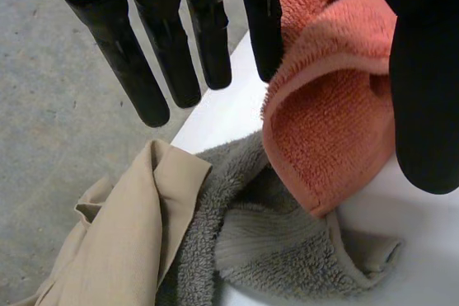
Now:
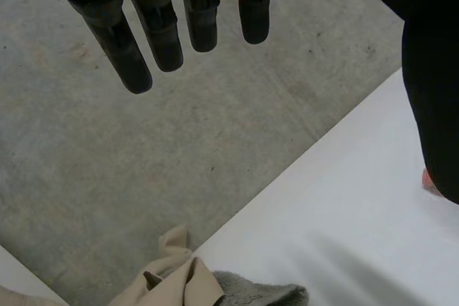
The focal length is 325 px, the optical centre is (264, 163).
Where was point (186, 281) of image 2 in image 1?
[153, 168]
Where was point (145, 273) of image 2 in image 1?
[78, 207]
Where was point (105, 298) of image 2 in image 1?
[24, 296]
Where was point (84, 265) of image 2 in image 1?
out of view
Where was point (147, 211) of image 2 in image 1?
[50, 174]
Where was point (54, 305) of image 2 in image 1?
out of view
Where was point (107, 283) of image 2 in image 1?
[22, 277]
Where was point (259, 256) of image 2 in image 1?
hidden
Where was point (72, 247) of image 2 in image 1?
out of view
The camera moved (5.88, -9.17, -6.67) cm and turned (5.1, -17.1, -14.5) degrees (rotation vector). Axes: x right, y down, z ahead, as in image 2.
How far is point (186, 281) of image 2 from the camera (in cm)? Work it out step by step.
Match in image 1: (153, 168)
Lens distortion: small
Without the rotation = (153, 168) rotated by (-5.1, 17.1, 14.5) degrees = (252, 181)
Disparity in y = 181 - 281 = -100 px
Pixels from centre = 181 - 163 = 18 px
Depth = (focal length * move down - pixels from centre * move ahead) / disparity = (325 * (-9.17) - 18 * (-6.67)) / (-100) = (-2980.25 - (-120.06)) / (-100) = -2860.19 / (-100) = 28.6 cm
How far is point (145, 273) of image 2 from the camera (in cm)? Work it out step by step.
Match in image 1: (78, 207)
Lens distortion: small
Without the rotation = (78, 207) rotated by (-5.1, 17.1, 14.5) degrees = (181, 198)
Disparity in y = 198 - 273 = -75 px
Pixels from centre = 198 - 163 = 35 px
Depth = (focal length * move down - pixels from centre * move ahead) / disparity = (325 * (-9.17) - 35 * (-6.67)) / (-75) = (-2980.25 - (-233.45)) / (-75) = -2746.8 / (-75) = 36.6 cm
